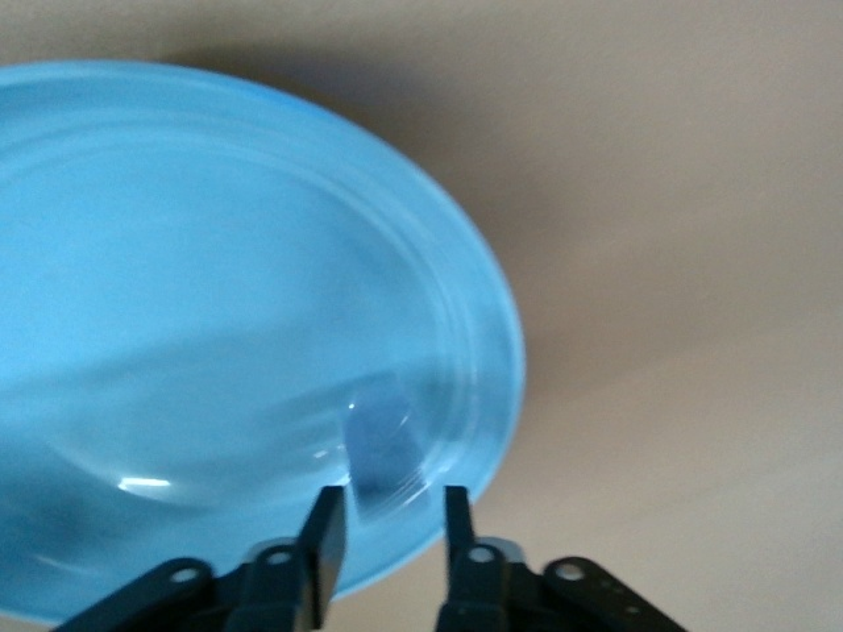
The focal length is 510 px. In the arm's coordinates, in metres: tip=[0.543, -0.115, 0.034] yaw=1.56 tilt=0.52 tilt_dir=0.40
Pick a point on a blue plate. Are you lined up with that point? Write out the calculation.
Blue plate: pixel (199, 331)
Spot straight below the gripper: (378, 445)
Error right in the image ≈ -0.052 m
Error up in the image ≈ 0.054 m
Image right, in the arm's axes = (cos(yaw), sin(yaw)) = (cos(1.56), sin(1.56)) = (0.011, 1.000)
Image up, in the arm's axes = (-sin(yaw), cos(yaw)) = (-1.000, 0.011)
Move = error right × image right + error up × image up = -0.052 × (0.011, 1.000) + 0.054 × (-1.000, 0.011) = (-0.055, -0.051) m
New position = tip + move = (0.543, -0.115) + (-0.055, -0.051) = (0.488, -0.166) m
Distance to move = √((-0.055)² + (-0.051)²) = 0.075 m
Lined up (within 0.02 m)? 0.075 ≥ 0.02, so no
